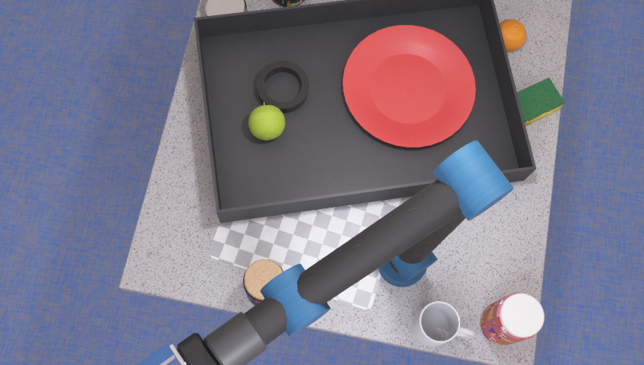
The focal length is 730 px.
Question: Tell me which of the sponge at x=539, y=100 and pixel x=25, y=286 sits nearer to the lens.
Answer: The sponge at x=539, y=100.

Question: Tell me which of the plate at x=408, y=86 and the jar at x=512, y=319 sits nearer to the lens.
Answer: The jar.

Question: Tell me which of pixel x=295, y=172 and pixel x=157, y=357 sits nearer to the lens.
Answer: Pixel x=157, y=357.

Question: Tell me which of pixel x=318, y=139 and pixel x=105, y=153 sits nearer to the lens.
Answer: Pixel x=318, y=139.

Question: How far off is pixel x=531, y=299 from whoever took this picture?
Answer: 4.0 feet.

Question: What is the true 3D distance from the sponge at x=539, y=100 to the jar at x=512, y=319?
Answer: 1.6 feet.

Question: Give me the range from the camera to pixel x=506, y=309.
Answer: 4.0 feet.

